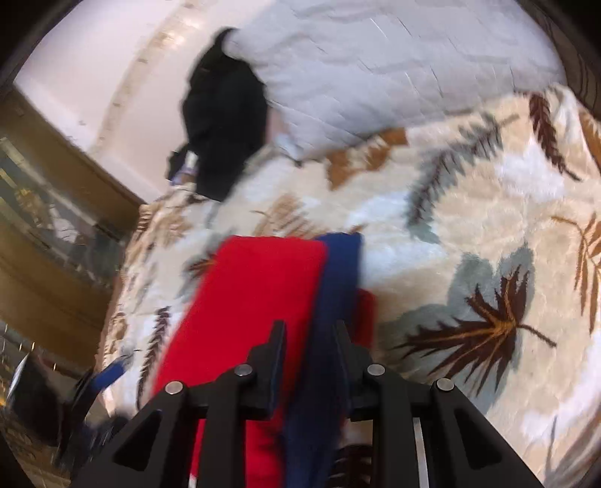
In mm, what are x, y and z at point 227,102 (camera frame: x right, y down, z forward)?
(-167, -352, 392)

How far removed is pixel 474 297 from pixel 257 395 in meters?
0.166

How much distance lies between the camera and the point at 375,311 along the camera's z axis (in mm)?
186

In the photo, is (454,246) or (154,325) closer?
(454,246)

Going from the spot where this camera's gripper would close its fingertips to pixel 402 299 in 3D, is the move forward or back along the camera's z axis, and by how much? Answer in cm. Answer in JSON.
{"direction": "forward", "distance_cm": 4.8}

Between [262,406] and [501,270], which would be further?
[501,270]

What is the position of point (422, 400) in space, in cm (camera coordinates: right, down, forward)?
(4.1, 4.8, 6.3)

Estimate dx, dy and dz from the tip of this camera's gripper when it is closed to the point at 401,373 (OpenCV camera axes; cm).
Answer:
(7.1, 4.5, 1.8)

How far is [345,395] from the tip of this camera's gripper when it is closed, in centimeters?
6.1

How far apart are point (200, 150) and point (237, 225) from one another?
0.270m

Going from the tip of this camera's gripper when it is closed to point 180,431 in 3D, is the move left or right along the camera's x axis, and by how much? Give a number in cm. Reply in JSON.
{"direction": "left", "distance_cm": 3.9}

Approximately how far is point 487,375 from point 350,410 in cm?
12.4

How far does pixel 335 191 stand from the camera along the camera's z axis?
27.9 cm

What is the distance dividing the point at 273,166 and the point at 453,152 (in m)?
0.313

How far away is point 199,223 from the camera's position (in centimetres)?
46.7

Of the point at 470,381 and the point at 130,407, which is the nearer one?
the point at 470,381

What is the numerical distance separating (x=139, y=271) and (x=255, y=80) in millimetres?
622

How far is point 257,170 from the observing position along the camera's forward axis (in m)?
0.440

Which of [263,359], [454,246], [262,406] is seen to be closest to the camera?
[262,406]

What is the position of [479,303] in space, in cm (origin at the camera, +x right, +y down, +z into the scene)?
(13.4, 3.0, 13.8)

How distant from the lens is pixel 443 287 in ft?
0.529

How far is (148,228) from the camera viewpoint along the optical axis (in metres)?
0.680

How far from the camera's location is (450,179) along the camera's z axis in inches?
7.63

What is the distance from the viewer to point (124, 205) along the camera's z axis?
101.3 cm

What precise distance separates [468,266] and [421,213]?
74 millimetres

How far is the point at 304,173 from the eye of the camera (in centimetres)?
32.9

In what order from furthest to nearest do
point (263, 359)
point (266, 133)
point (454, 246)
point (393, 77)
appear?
point (266, 133) → point (393, 77) → point (454, 246) → point (263, 359)
